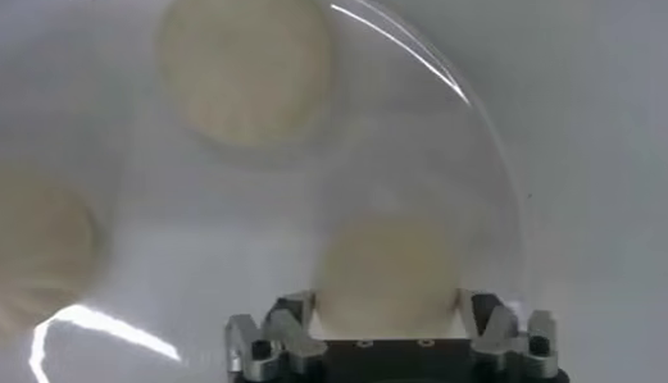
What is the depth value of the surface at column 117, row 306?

Approximately 24.9 centimetres.

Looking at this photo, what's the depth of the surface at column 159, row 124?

Approximately 25.0 centimetres.

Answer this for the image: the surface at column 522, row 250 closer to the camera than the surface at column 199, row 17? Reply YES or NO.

NO.

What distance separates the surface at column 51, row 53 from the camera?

Approximately 24.9 centimetres.

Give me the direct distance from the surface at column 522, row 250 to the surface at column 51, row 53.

Approximately 29.1 centimetres.

